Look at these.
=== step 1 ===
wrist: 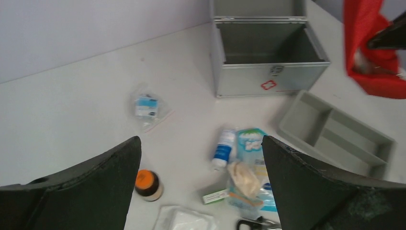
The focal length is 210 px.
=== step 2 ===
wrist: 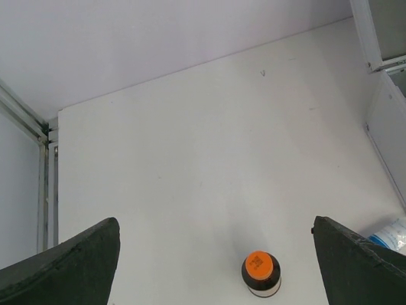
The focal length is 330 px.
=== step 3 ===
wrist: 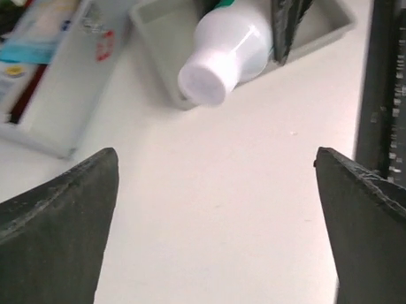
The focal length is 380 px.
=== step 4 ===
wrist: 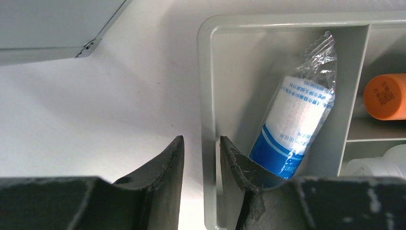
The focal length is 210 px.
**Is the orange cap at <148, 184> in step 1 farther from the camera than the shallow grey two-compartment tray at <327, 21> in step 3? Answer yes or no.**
No.

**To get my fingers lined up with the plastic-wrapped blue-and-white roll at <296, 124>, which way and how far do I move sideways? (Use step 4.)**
Right 58 mm.

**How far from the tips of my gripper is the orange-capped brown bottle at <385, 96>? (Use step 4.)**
123 mm.

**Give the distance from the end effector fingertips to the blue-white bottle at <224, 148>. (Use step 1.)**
289 mm.

